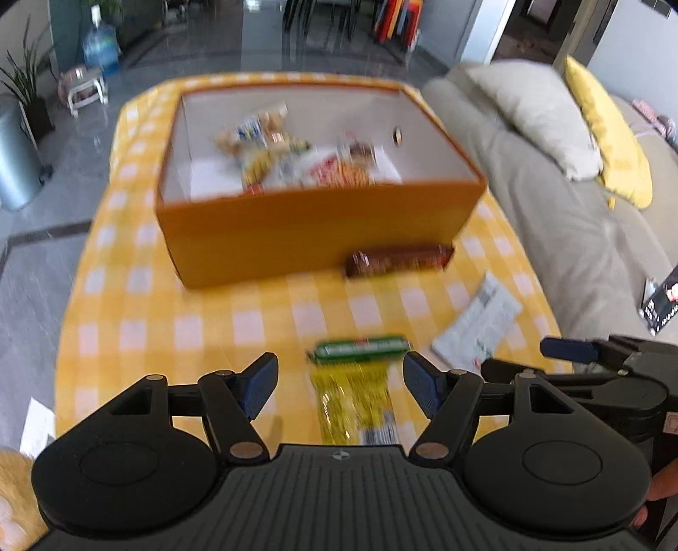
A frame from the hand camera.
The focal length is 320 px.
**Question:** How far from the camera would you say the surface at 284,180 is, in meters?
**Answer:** Approx. 0.317 meters.

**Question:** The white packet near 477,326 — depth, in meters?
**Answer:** Approx. 0.305 meters.

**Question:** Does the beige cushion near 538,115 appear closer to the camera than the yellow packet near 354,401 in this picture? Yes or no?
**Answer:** No.

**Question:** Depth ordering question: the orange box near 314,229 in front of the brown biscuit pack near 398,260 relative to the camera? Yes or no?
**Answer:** Yes.

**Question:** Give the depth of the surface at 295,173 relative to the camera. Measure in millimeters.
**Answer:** Approx. 324 millimeters.

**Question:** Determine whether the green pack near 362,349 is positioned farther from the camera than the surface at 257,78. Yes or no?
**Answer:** No.

